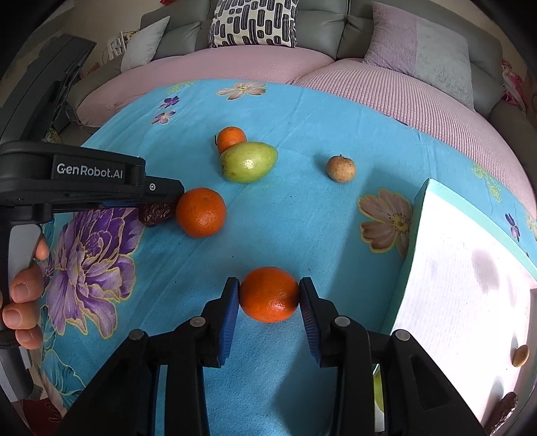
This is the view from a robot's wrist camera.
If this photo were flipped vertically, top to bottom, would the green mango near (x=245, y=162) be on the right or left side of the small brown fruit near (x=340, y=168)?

left

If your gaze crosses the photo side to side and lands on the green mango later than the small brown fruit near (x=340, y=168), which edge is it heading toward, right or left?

left

